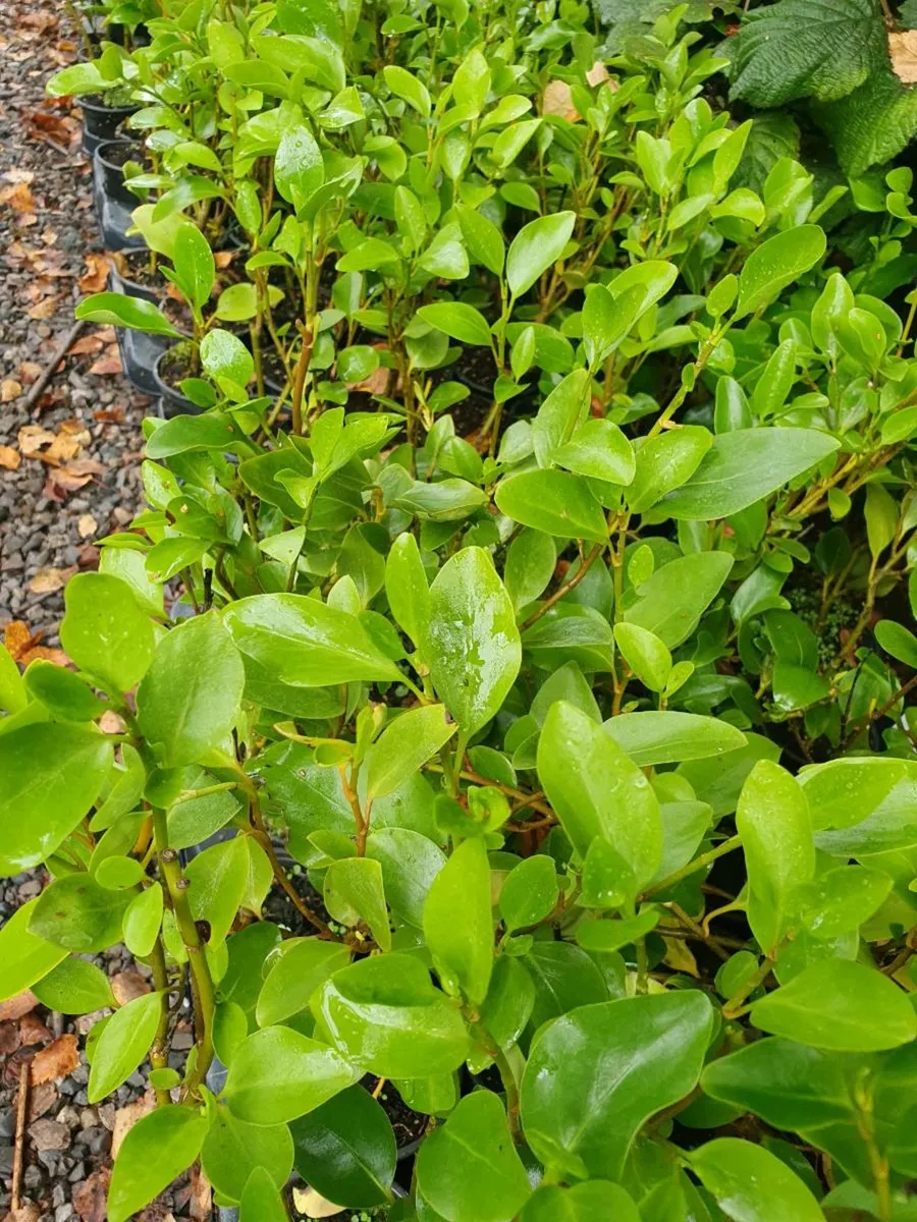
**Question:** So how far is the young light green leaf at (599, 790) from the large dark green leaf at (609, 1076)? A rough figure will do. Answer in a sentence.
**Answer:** A string stretched from the young light green leaf at (599, 790) to the large dark green leaf at (609, 1076) would measure 11 centimeters.

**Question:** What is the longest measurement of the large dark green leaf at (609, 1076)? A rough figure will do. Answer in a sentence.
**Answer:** Physically, the large dark green leaf at (609, 1076) is about 9 centimeters in length.

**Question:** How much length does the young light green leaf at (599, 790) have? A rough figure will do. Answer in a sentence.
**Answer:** The longest visible dimension of the young light green leaf at (599, 790) is 8 centimeters.

